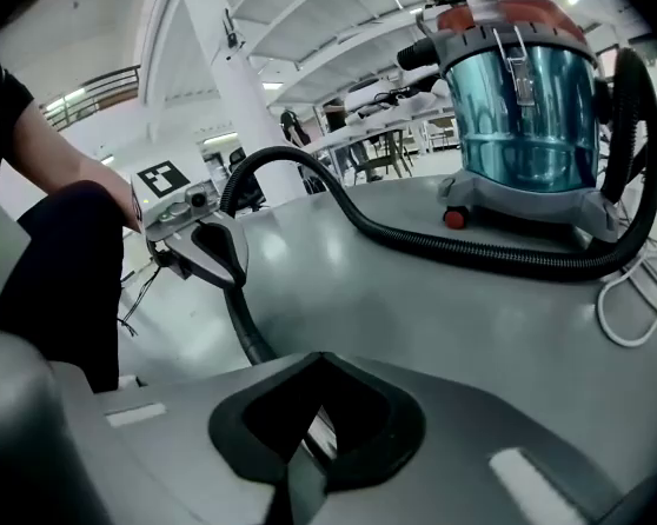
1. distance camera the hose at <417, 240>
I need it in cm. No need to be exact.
30 centimeters
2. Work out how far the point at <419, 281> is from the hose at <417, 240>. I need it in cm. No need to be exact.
8 centimeters
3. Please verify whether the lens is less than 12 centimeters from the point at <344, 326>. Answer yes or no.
no
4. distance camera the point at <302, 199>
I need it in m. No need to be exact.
1.21 meters
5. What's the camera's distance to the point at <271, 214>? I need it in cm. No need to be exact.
111 centimeters
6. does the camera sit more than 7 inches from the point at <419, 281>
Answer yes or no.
yes
